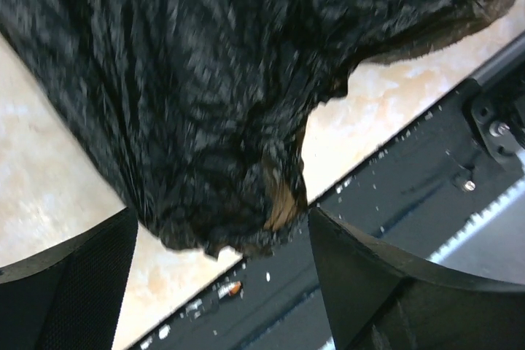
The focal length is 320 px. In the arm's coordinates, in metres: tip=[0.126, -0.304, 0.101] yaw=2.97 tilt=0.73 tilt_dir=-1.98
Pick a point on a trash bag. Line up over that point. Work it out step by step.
Trash bag: pixel (184, 82)
Where the gripper would land: (207, 194)
Error right in the image ≈ -0.014 m
Error up in the image ≈ 0.067 m
Image right, in the arm's axes = (cos(yaw), sin(yaw)) = (cos(2.97), sin(2.97)) = (-0.985, 0.171)
Image up, in the arm's axes = (-sin(yaw), cos(yaw)) = (-0.171, -0.985)
Move = error right × image right + error up × image up = -0.014 × (-0.985, 0.171) + 0.067 × (-0.171, -0.985) = (0.002, -0.068) m
Target = tip + move = (0.126, -0.304) + (0.002, -0.068) = (0.128, -0.372) m
Length of the move = √(0.002² + (-0.068)²) = 0.068 m
Lined up already (within 0.02 m)? 0.068 ≥ 0.02, so no
